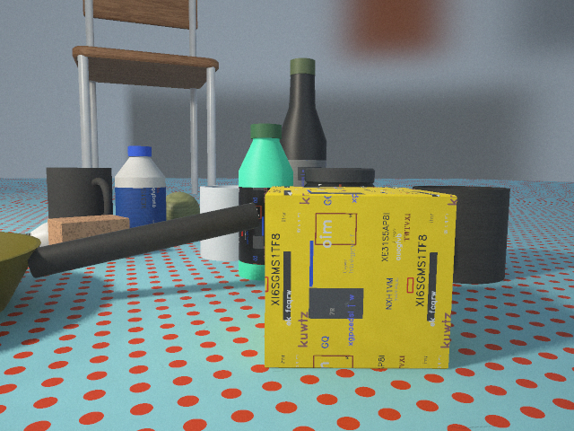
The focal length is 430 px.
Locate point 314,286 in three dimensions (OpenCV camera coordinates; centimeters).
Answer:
(1.4, 3.7, 22.2)

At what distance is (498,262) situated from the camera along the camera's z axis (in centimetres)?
40.5

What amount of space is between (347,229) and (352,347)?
62mm

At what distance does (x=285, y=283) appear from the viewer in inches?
8.71

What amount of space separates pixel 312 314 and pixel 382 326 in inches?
1.45

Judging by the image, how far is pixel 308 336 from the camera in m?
0.224

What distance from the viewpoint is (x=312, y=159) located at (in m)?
0.494

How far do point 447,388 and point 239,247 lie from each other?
25.0 cm

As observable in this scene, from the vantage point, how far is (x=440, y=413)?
0.186m

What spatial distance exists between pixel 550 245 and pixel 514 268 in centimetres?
19.9

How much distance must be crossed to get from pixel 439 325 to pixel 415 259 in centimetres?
3.8

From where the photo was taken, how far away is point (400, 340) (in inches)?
8.85

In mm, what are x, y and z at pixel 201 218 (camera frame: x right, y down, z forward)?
(-69, 3, 346)

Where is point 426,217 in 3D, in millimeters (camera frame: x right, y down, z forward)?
(71, 1, 218)

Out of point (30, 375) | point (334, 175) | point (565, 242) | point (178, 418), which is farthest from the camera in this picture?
point (565, 242)

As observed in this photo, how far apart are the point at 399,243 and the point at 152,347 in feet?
0.501

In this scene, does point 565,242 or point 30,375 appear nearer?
point 30,375

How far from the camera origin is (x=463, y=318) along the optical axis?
0.306 m

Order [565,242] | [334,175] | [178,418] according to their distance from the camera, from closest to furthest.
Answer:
[178,418] < [334,175] < [565,242]

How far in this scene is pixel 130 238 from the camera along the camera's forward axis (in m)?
0.329

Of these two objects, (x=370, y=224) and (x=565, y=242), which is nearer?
(x=370, y=224)

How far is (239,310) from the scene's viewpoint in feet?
1.048
